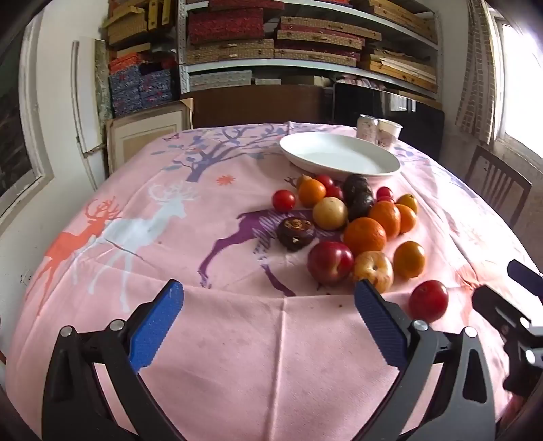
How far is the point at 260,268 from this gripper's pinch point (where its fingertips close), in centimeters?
7.2

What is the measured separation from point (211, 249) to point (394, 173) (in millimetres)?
315

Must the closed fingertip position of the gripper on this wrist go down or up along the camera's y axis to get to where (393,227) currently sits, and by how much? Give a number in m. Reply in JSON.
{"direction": "up", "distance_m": 0.030}

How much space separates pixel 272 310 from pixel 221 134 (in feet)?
1.86

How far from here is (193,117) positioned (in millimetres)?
1126

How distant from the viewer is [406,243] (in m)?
0.18

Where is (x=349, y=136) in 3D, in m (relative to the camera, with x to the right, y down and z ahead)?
(0.210, -0.226, 0.482)

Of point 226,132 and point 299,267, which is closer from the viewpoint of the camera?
point 299,267

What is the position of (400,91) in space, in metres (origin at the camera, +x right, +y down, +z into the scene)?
(0.925, -0.929, 1.024)

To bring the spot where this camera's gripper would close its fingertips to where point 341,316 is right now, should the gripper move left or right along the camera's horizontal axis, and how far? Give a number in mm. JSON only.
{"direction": "right", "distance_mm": 60}

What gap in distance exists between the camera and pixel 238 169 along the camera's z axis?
0.38 meters

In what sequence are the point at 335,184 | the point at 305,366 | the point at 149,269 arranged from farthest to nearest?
the point at 335,184 > the point at 149,269 > the point at 305,366

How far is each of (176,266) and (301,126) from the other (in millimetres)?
640

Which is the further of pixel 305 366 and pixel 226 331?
pixel 226 331

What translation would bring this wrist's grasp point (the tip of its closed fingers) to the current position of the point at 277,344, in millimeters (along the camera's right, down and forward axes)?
(7, 56, 8)

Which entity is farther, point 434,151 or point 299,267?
point 434,151

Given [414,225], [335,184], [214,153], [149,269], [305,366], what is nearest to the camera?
[305,366]

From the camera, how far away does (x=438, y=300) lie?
121 millimetres

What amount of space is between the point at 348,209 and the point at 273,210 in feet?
0.32

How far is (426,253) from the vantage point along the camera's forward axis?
0.20 meters

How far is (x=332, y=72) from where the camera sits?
111.8cm

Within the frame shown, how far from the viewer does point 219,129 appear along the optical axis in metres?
0.62

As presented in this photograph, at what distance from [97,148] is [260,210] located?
147.0 centimetres

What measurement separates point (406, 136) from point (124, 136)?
1.94m

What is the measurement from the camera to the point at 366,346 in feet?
0.42

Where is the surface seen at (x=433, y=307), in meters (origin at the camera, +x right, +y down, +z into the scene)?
(0.136, 0.069, 0.122)

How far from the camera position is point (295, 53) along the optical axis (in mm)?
952
